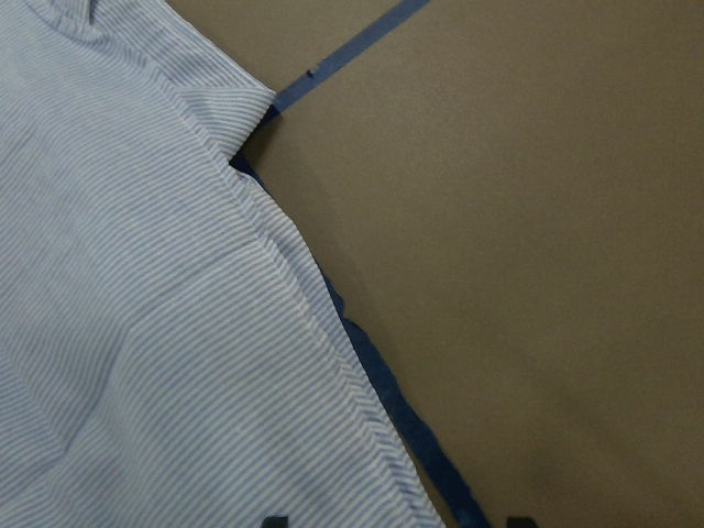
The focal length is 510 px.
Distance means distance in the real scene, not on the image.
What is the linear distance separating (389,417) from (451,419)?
0.071 ft

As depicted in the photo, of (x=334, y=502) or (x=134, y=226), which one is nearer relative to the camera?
(x=334, y=502)

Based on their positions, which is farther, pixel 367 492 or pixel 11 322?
pixel 11 322

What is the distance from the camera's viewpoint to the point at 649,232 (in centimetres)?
18.2

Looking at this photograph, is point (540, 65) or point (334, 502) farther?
point (540, 65)

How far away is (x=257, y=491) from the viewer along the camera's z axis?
15.5 cm

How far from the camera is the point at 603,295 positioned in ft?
0.586

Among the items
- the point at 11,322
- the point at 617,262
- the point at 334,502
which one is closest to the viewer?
the point at 334,502

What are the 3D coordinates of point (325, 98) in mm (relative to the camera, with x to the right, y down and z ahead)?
(-13, -74, 231)

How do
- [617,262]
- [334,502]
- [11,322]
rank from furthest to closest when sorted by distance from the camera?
[11,322] > [617,262] > [334,502]

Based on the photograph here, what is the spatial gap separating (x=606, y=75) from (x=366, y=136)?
0.325 feet

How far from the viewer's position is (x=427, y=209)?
8.00 inches

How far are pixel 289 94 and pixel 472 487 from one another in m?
0.181

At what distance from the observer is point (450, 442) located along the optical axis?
0.176 meters

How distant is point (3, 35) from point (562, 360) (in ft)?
0.968

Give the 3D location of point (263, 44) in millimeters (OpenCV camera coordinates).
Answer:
(-44, -107, 251)

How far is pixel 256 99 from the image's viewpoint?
22.3 centimetres

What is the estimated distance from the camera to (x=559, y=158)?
0.197 metres

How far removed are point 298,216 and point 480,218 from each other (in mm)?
75

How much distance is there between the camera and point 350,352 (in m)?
0.187

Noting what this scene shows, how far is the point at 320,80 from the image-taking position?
0.770 feet

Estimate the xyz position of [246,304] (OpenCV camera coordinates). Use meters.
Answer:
(-0.036, 0.014, 0.173)

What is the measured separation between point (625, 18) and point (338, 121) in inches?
4.96
